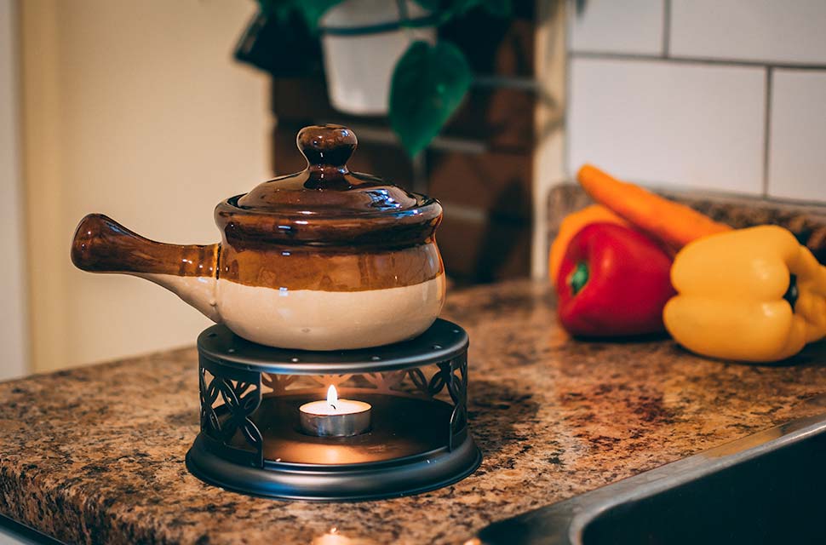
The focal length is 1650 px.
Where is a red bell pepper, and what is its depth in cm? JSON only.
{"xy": [613, 283], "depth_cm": 119.1}
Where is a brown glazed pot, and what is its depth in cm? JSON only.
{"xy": [299, 255], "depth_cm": 87.4}
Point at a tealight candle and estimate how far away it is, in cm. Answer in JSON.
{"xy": [335, 416], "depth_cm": 92.7}
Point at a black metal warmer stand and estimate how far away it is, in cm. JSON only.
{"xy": [335, 465], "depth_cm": 87.9}
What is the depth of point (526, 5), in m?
1.423
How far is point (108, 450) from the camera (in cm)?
95.5
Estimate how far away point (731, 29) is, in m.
1.270
